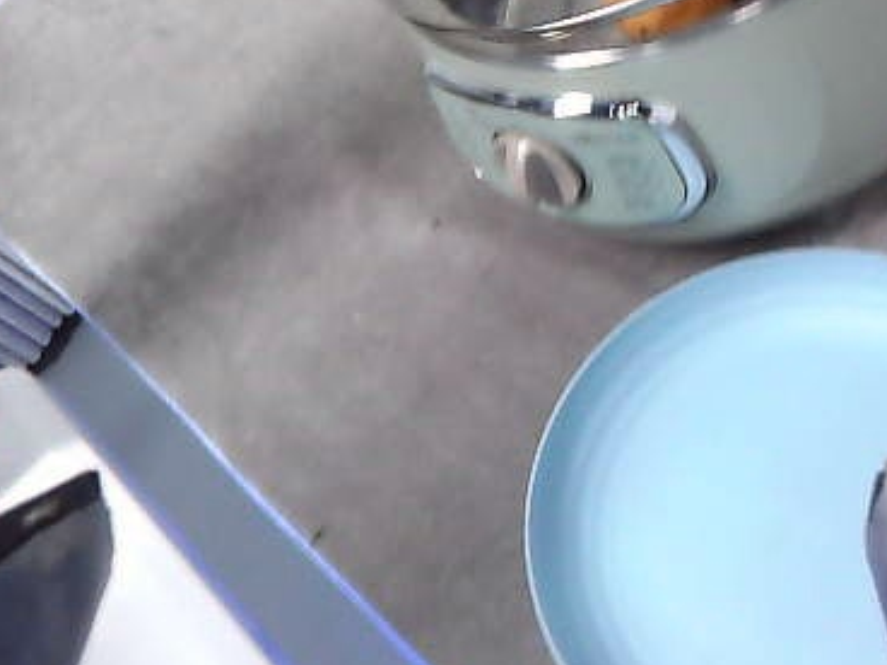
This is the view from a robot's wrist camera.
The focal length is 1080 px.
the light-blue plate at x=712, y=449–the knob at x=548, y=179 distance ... 0.12 m
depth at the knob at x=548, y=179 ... 0.42 m
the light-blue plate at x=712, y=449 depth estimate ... 0.42 m
